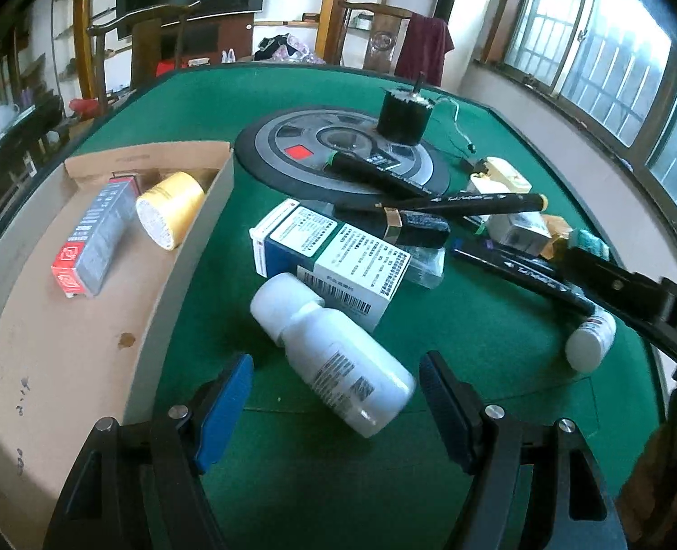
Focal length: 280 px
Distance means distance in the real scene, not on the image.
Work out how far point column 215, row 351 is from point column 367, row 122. Approx. 0.315 meters.
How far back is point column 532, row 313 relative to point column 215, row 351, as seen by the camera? Approx. 0.048 meters.
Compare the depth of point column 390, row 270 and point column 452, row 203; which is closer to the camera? Point column 390, row 270.
